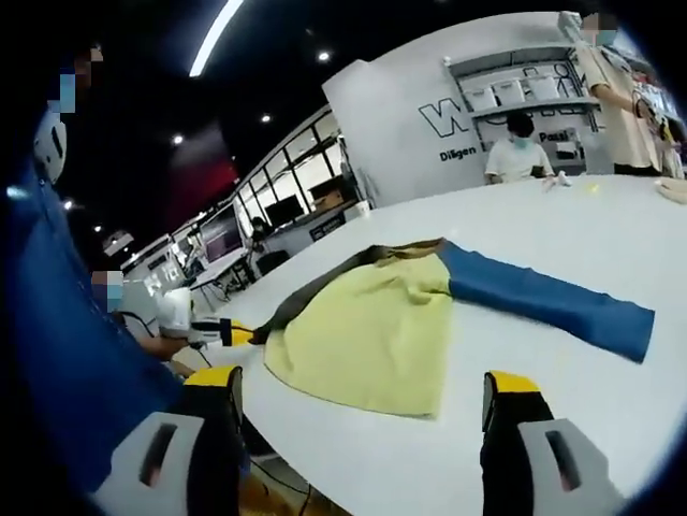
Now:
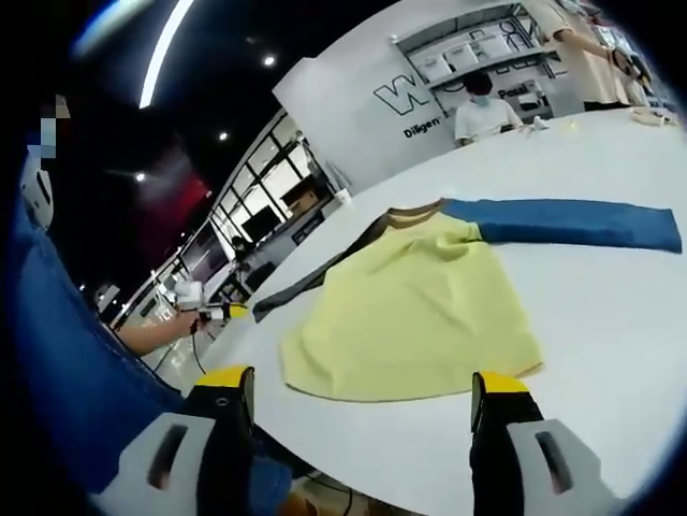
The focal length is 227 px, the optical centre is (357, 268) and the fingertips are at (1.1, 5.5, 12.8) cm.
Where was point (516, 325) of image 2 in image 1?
[431, 377]
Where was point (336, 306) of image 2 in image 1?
[318, 317]
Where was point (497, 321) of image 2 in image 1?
[420, 370]
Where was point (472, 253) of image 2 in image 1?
[432, 304]
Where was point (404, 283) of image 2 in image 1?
[372, 313]
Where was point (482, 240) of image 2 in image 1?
[449, 294]
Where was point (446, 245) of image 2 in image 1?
[415, 291]
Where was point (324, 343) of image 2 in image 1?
[299, 344]
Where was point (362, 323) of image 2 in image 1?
[331, 336]
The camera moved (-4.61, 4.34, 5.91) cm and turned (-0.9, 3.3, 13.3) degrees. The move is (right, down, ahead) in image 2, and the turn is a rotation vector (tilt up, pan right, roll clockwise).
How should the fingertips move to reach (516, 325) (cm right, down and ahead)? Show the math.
Same point in image 1: (431, 377)
Lens distortion: too large to triangulate
Depth by eye: about 16.1 cm
Right of the camera: about 14.2 cm
Down from the camera: about 5.0 cm
Offset = (right, down, depth) - fingertips = (14.2, 5.0, 16.1) - (1.1, 5.5, 12.8) = (13.1, -0.5, 3.3) cm
Would closing now pinch that exact spot? no
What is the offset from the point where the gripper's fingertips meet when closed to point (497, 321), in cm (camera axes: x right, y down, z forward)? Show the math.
Same point in image 1: (420, 370)
Lens distortion: too large to triangulate
Depth by eye: about 17.7 cm
Right of the camera: about 13.0 cm
Down from the camera: about 4.9 cm
Offset = (right, down, depth) - fingertips = (13.0, 4.9, 17.7) - (1.1, 5.5, 12.8) = (11.9, -0.6, 4.9) cm
Would closing now pinch that exact spot? no
